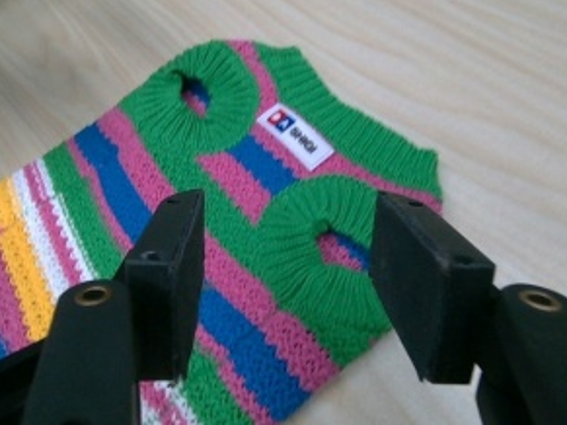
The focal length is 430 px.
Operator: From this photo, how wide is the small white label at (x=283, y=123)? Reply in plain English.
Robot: Around 1.4 centimetres, I'd say.
